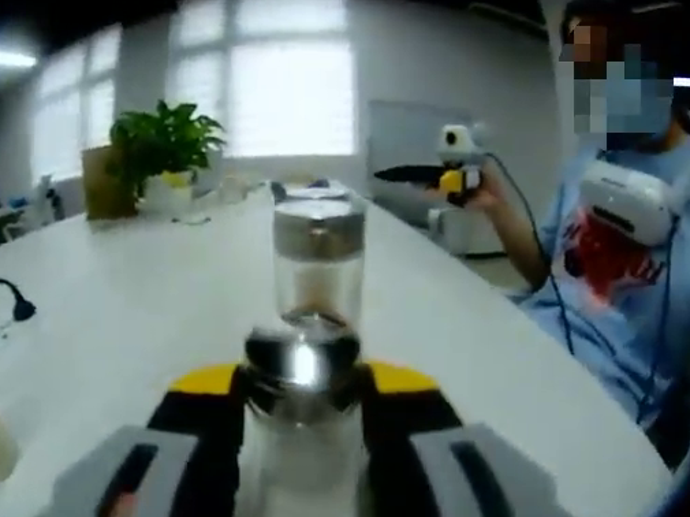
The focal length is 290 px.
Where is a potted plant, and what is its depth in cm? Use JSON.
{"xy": [161, 147], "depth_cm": 73.4}
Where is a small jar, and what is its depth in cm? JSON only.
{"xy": [319, 233], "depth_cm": 14.7}
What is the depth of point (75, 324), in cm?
22.8
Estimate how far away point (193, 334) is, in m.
0.242
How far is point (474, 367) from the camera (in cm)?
18.4
